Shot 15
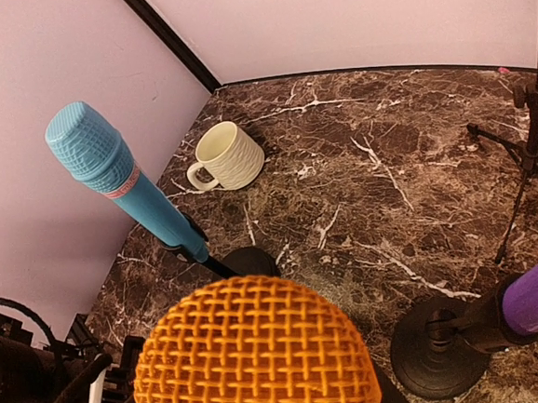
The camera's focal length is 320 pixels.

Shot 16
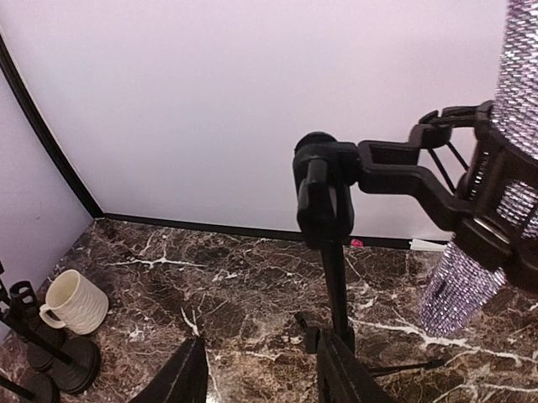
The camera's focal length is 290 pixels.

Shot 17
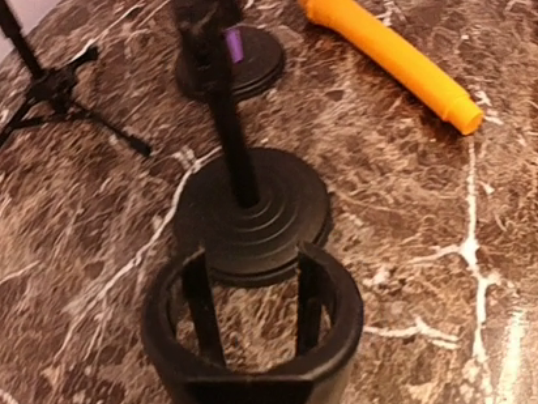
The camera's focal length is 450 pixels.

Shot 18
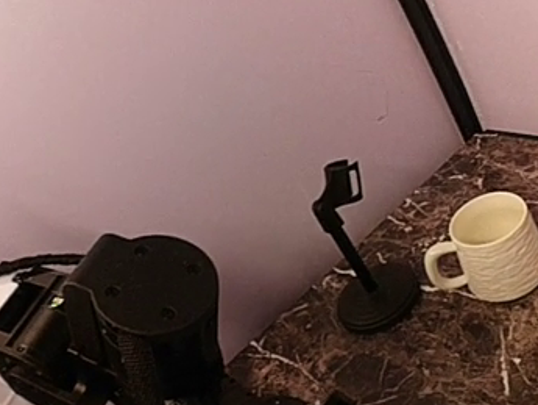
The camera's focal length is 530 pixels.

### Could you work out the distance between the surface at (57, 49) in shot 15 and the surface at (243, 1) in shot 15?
I get 423 mm.

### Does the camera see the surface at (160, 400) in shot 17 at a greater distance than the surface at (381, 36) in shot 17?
No.

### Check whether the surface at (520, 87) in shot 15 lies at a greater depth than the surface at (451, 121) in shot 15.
No.

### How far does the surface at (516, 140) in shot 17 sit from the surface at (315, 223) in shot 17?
It comes to 194 mm.

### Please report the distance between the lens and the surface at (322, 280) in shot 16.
Roughly 405 mm from the viewpoint.

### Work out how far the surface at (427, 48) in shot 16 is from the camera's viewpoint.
It's about 242 mm away.

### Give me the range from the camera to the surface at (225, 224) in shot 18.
756 mm, roughly.

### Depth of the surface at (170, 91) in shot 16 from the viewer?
408 mm.

